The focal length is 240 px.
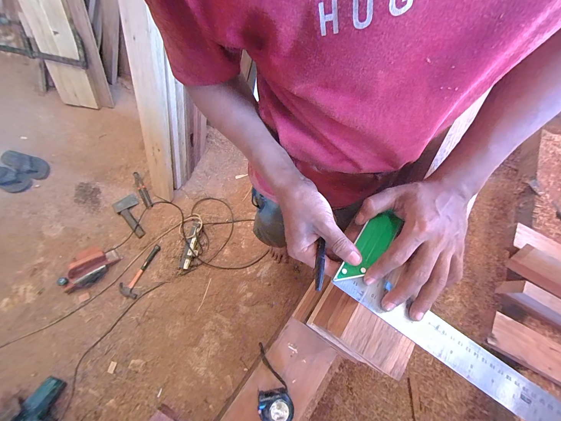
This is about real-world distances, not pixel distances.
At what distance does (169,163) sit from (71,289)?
2.615 ft

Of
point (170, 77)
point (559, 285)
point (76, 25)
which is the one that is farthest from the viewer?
point (76, 25)

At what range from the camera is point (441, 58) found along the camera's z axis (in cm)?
18.0

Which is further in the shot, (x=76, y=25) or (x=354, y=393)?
(x=76, y=25)

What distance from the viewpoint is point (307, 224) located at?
27.5cm

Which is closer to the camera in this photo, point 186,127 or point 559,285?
point 559,285

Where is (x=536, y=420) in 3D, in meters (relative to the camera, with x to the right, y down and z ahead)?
(0.273, 0.224, 0.253)

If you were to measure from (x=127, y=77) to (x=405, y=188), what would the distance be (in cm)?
199.8

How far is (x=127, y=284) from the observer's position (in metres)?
1.195

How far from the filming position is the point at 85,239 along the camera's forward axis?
127.6 centimetres

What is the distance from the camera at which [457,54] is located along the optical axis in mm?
176

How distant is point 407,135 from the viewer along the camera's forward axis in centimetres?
24.0

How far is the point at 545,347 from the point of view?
533 millimetres

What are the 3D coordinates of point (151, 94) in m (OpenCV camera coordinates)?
(-0.494, -0.447, 0.912)

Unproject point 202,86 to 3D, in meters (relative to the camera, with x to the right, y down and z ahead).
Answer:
(-0.102, -0.163, 0.313)

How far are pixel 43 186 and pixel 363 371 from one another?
191.6 cm

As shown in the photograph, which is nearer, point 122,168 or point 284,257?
point 284,257

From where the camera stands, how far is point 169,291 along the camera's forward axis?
120.7 centimetres

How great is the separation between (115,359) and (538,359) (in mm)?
1497

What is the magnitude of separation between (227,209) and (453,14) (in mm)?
1273

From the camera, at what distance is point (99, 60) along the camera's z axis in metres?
1.468

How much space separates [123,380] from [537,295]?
151.8 cm

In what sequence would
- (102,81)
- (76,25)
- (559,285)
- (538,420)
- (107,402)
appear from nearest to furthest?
(538,420) → (559,285) → (107,402) → (76,25) → (102,81)
